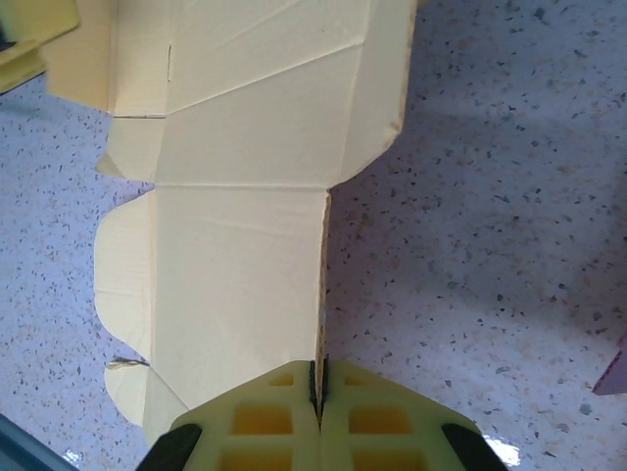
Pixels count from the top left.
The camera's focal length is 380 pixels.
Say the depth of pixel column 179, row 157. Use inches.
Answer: around 8.2 inches
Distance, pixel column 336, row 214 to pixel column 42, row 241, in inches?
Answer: around 8.4 inches
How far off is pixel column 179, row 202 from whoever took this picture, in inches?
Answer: around 8.1 inches
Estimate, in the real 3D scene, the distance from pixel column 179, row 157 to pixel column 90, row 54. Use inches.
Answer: around 3.2 inches
